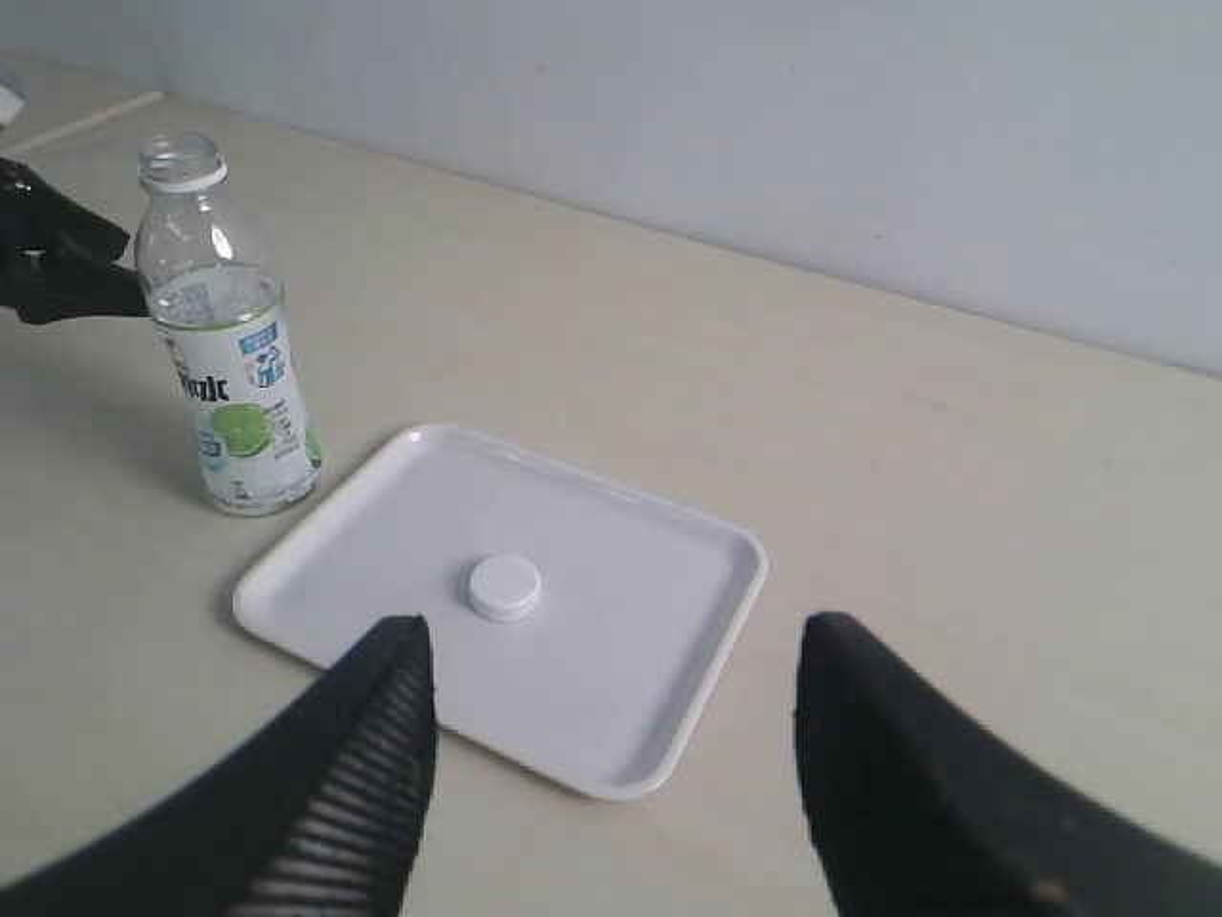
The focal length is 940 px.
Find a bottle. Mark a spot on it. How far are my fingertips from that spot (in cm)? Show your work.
Where the fingertips would meet: at (621, 686), depth ≈ 12.0 cm
Bottle: at (226, 344), depth ≈ 48.8 cm
Ahead = object depth - fingertip depth = 48.8 - 12.0 = 36.8 cm
Right of the fingertips ≈ -19.9 cm
Down from the fingertips ≈ -7.4 cm
Total distance = √(ahead² + right² + down²) = √(36.8² + (-19.9)² + (-7.4)²) = 42.5 cm
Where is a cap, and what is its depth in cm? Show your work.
Pixel: (506, 587)
Opposite edges: (466, 588), (543, 588)
Span in pixels = 543 - 466 = 77 px
Actual span ≈ 4.3 cm
Depth = focal length · actual span / span in pixels = 940 · 4.3 / 77 = 52.5 cm
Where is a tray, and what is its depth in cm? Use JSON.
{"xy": [650, 669], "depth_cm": 50.7}
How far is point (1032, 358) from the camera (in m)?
0.763
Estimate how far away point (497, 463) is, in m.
0.632
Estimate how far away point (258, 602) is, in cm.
53.2
